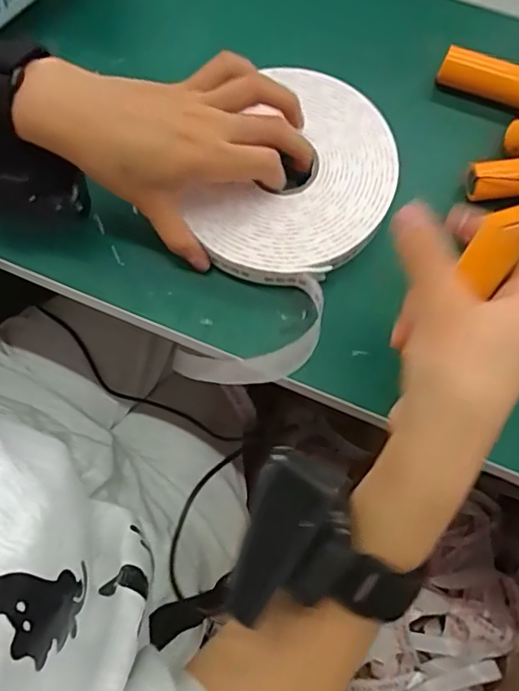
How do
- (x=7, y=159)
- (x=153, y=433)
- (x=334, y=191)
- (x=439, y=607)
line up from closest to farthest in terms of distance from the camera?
(x=7, y=159) → (x=334, y=191) → (x=153, y=433) → (x=439, y=607)

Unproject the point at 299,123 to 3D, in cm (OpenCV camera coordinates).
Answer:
(2.3, -12.9, 33.3)

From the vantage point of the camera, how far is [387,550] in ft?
0.741

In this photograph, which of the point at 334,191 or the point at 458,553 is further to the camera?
the point at 458,553

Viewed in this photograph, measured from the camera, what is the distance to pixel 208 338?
0.326 metres

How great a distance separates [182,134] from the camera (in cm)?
29.0

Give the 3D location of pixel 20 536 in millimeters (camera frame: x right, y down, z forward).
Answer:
(-97, 77, 210)

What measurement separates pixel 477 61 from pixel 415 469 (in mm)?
279

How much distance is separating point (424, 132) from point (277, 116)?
4.75 inches

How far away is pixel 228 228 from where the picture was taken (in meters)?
0.327

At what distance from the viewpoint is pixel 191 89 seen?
1.012 ft

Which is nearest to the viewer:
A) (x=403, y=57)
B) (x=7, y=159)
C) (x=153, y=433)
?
(x=7, y=159)

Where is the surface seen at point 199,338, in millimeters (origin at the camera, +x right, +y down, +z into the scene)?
(-37, -4, 327)

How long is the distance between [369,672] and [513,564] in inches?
9.06

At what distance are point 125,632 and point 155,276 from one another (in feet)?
0.666

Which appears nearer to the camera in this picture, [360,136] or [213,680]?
[213,680]

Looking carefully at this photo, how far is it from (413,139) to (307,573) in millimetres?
300

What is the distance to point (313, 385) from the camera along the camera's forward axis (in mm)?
321

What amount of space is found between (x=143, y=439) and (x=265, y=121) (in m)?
0.293

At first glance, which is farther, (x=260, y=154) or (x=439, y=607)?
(x=439, y=607)

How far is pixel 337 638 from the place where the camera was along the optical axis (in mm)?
252

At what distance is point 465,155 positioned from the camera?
0.377m

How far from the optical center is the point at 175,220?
31.3cm
